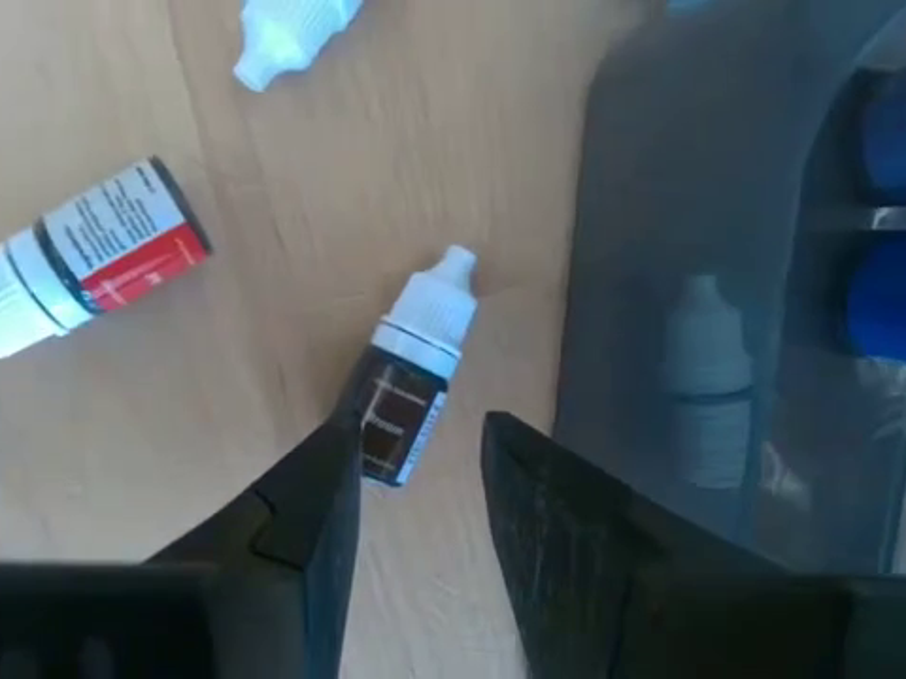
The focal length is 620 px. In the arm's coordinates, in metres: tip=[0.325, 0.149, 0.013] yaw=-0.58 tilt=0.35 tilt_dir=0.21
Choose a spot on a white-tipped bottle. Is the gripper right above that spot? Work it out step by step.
White-tipped bottle: pixel (295, 36)
Spot straight below the gripper: (408, 431)
Error right in the picture ~ -0.020 m
Error up in the picture ~ 0.071 m
Picture right, in the arm's axes = (cos(yaw), sin(yaw)) = (cos(-0.58), sin(-0.58)) = (0.836, -0.548)
Picture up, in the arm's axes = (-sin(yaw), cos(yaw)) = (0.548, 0.836)
Move = error right * picture right + error up * picture up = -0.020 * (0.836, -0.548) + 0.071 * (0.548, 0.836) = (0.022, 0.070) m
New position = tip + move = (0.325, 0.149) + (0.022, 0.070) = (0.347, 0.219) m
Distance to move = sqrt(0.022**2 + 0.070**2) = 0.073 m
Lined up (within 0.02 m)? 0.073 >= 0.02, so no
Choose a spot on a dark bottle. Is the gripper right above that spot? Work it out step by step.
Dark bottle: pixel (395, 393)
Spot straight below the gripper: (408, 431)
Error right in the picture ~ -0.003 m
Error up in the picture ~ 0.008 m
Picture right, in the arm's axes = (cos(yaw), sin(yaw)) = (cos(-0.58), sin(-0.58)) = (0.836, -0.548)
Picture up, in the arm's axes = (-sin(yaw), cos(yaw)) = (0.548, 0.836)
Move = error right * picture right + error up * picture up = -0.003 * (0.836, -0.548) + 0.008 * (0.548, 0.836) = (0.002, 0.008) m
New position = tip + move = (0.325, 0.149) + (0.002, 0.008) = (0.327, 0.157) m
Distance to move = sqrt(0.002**2 + 0.008**2) = 0.008 m
Lined up (within 0.02 m)? 0.008 < 0.02, so yes
